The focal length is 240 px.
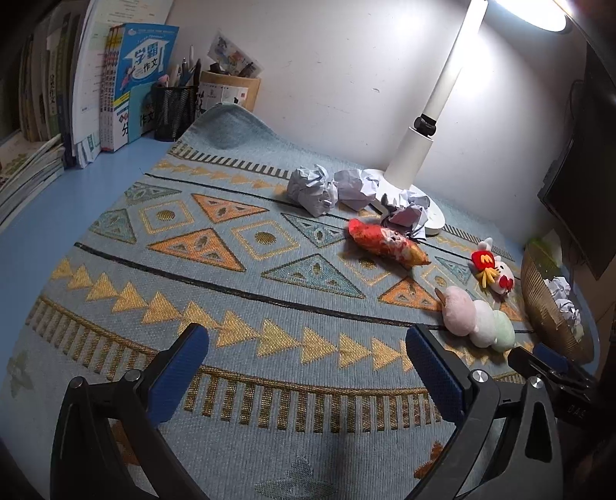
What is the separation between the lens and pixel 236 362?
0.126 metres

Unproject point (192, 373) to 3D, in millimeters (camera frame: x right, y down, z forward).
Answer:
(-48, 50, 84)

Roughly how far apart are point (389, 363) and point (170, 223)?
0.704 ft

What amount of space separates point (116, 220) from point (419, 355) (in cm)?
25.3

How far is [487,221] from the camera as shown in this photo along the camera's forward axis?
1.477ft

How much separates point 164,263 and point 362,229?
171mm

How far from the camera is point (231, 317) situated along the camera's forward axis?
0.146m

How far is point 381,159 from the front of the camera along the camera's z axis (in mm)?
393

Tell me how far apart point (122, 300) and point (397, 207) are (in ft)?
0.886

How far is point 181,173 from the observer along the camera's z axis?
0.810 ft

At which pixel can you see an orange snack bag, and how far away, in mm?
(387, 243), 212 mm

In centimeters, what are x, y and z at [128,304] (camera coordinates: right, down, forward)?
(-11.9, 3.2, 12.4)

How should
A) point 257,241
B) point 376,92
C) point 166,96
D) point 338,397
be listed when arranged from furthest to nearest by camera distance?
point 376,92, point 166,96, point 257,241, point 338,397

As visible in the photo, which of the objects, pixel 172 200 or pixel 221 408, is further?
pixel 172 200

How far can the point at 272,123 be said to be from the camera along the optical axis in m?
0.358

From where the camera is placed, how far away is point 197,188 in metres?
0.234

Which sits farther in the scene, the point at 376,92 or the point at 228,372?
the point at 376,92

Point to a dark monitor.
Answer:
(578,173)

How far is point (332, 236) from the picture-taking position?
0.236m
